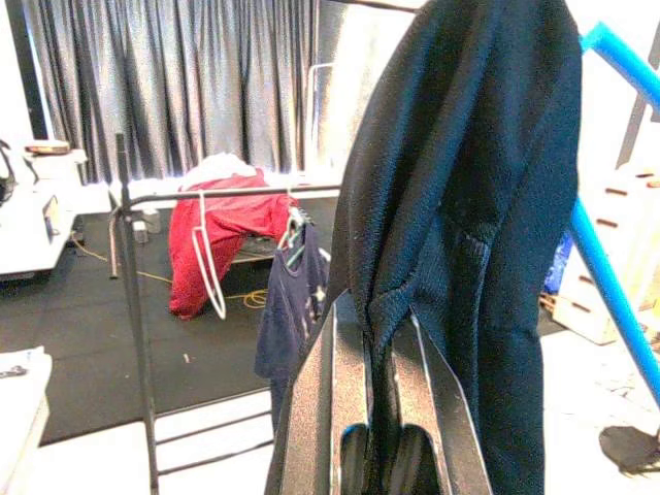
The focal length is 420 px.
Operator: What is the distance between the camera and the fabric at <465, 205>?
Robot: The camera is 10.5 cm from the fabric at <465, 205>.
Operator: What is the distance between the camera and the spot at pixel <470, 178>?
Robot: The camera is 10.5 cm from the spot at pixel <470, 178>.
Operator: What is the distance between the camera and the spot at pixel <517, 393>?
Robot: The camera is 10.6 cm from the spot at pixel <517, 393>.
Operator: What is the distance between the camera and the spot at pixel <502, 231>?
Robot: The camera is 10.5 cm from the spot at pixel <502, 231>.
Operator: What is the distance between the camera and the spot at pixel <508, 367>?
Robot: The camera is 10.6 cm from the spot at pixel <508, 367>.
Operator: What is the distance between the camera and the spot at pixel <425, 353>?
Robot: The camera is 7.7 cm from the spot at pixel <425, 353>.
